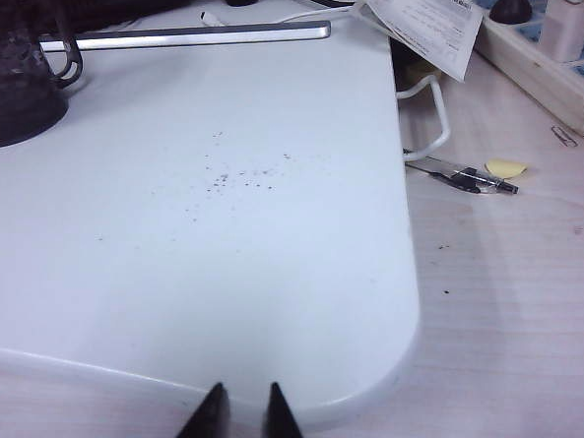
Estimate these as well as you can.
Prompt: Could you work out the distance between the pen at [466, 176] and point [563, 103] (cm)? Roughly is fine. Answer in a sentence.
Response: The 3D distance between the pen at [466, 176] and point [563, 103] comes to 10 centimetres.

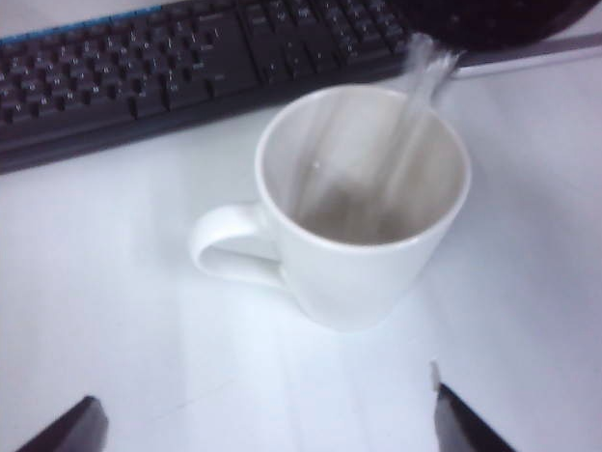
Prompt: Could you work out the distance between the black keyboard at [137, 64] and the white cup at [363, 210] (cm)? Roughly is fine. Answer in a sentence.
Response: The 3D distance between the black keyboard at [137, 64] and the white cup at [363, 210] comes to 22 centimetres.

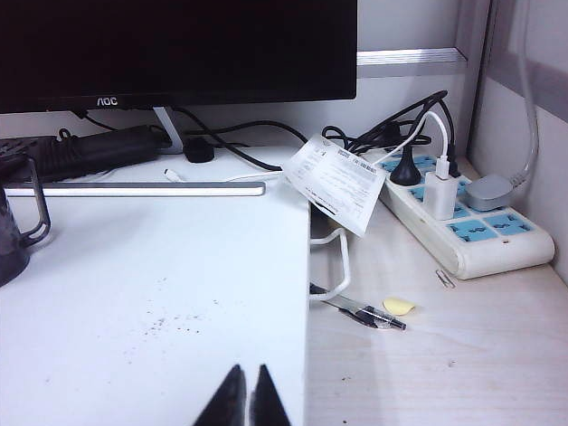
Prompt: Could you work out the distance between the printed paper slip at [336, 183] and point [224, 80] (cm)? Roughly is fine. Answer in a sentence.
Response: The 3D distance between the printed paper slip at [336, 183] and point [224, 80] comes to 16 centimetres.

